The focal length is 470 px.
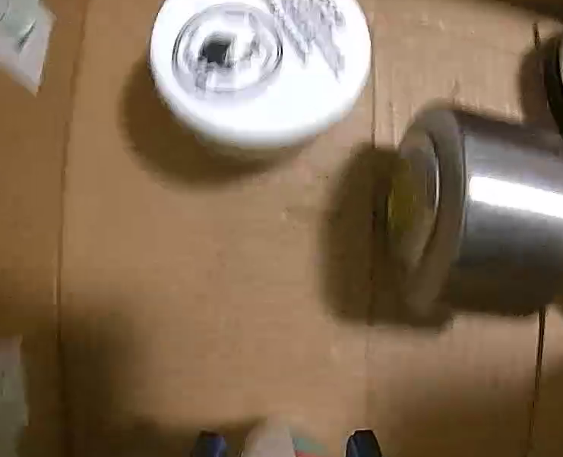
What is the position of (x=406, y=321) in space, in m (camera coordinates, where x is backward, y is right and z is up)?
(-0.164, 0.046, -0.033)

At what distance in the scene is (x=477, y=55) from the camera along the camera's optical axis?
177 millimetres

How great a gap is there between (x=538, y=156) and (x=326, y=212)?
0.255ft

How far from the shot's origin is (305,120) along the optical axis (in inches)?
5.01

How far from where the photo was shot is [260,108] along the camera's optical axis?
0.420 ft

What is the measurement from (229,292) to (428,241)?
0.07 meters

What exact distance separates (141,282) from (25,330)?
0.145ft

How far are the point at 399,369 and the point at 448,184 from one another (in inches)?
3.19

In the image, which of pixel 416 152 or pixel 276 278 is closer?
pixel 416 152

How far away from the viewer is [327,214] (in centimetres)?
16.5

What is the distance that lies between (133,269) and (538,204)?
0.13 metres

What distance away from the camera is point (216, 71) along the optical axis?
128mm

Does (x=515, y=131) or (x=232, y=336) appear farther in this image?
(x=232, y=336)

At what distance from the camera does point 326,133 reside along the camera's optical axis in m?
0.17

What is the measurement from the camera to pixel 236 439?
15.3 centimetres

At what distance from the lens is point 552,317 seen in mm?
170

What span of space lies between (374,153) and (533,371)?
0.11m

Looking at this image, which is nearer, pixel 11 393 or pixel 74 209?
pixel 11 393

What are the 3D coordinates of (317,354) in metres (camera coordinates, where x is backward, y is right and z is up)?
(-0.160, 0.013, -0.044)

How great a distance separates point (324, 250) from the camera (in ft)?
0.54

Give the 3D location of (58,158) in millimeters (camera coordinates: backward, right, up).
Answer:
(-155, -80, 28)
